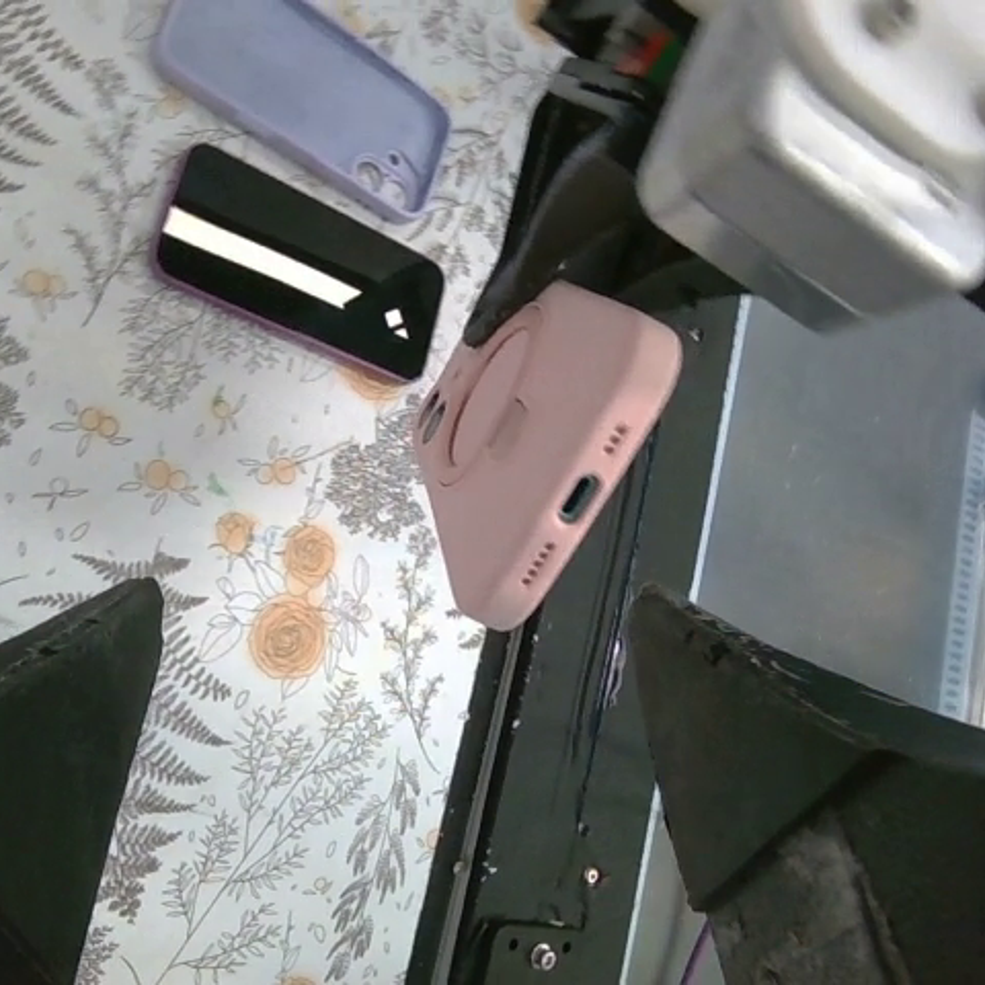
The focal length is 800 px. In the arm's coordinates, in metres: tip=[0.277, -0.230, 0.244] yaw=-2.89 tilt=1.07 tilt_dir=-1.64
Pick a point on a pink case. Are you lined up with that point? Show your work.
Pink case: at (573, 380)
Going straight down, the gripper lands at: (127, 595)
Offset right in the picture ≈ 0.042 m
Offset up in the picture ≈ 0.048 m
Picture right, in the arm's axes = (cos(yaw), sin(yaw)) = (cos(-2.89), sin(-2.89)) = (-0.969, -0.249)
Picture up, in the arm's axes = (-sin(yaw), cos(yaw)) = (0.249, -0.969)
Move = offset right · picture right + offset up · picture up = 0.042 · (-0.969, -0.249) + 0.048 · (0.249, -0.969) = (-0.029, -0.057) m
Target = tip + move = (0.277, -0.230) + (-0.029, -0.057) = (0.248, -0.287) m
Distance to move = √((-0.029)² + (-0.057)²) = 0.064 m
Lined up (within 0.02 m)? 0.064 ≥ 0.02, so no
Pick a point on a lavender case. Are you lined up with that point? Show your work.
Lavender case: at (282, 70)
Going straight down, the gripper lands at: (127, 595)
Offset right in the picture ≈ 0.056 m
Offset up in the picture ≈ 0.259 m
Picture right, in the arm's axes = (cos(yaw), sin(yaw)) = (cos(-2.89), sin(-2.89)) = (-0.969, -0.249)
Picture up, in the arm's axes = (-sin(yaw), cos(yaw)) = (0.249, -0.969)
Move = offset right · picture right + offset up · picture up = 0.056 · (-0.969, -0.249) + 0.259 · (0.249, -0.969) = (0.010, -0.265) m
Target = tip + move = (0.277, -0.230) + (0.010, -0.265) = (0.287, -0.495) m
Distance to move = √(0.010² + (-0.265)²) = 0.265 m
Lined up (within 0.02 m)? 0.265 ≥ 0.02, so no
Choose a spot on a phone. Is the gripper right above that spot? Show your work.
Phone: at (249, 245)
Going straight down, the gripper lands at: (127, 595)
Offset right in the picture ≈ 0.043 m
Offset up in the picture ≈ 0.164 m
Picture right, in the arm's axes = (cos(yaw), sin(yaw)) = (cos(-2.89), sin(-2.89)) = (-0.969, -0.249)
Picture up, in the arm's axes = (-sin(yaw), cos(yaw)) = (0.249, -0.969)
Move = offset right · picture right + offset up · picture up = 0.043 · (-0.969, -0.249) + 0.164 · (0.249, -0.969) = (-0.001, -0.170) m
Target = tip + move = (0.277, -0.230) + (-0.001, -0.170) = (0.276, -0.400) m
Distance to move = √((-0.001)² + (-0.170)²) = 0.170 m
Lined up (within 0.02 m)? 0.170 ≥ 0.02, so no
